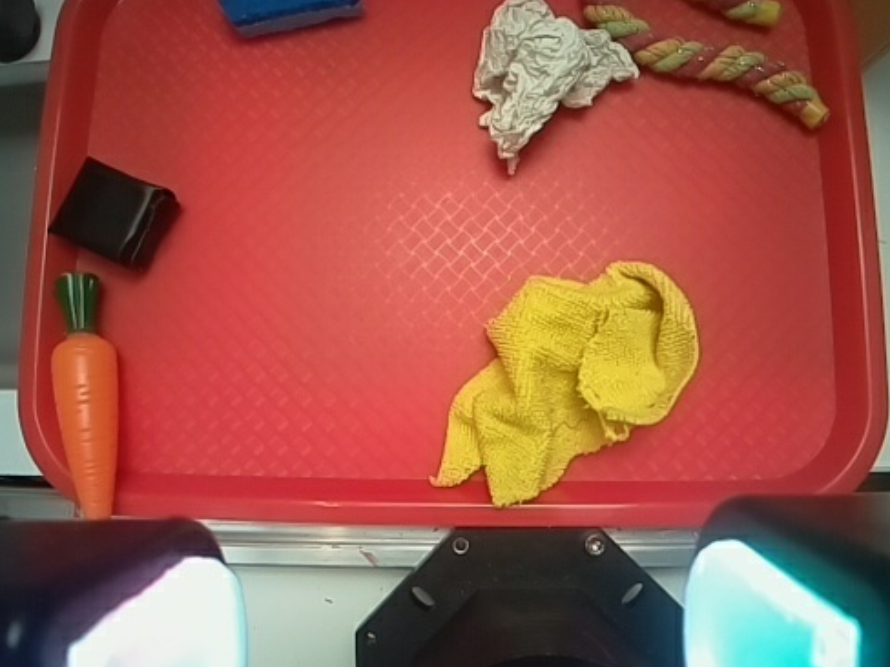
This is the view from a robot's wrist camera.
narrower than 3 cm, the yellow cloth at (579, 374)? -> No
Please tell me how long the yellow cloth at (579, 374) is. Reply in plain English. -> About 12.1 cm, I think.
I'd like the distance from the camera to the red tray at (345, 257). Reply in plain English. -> It's 28.7 cm away.
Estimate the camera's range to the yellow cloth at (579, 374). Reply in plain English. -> 25.8 cm.
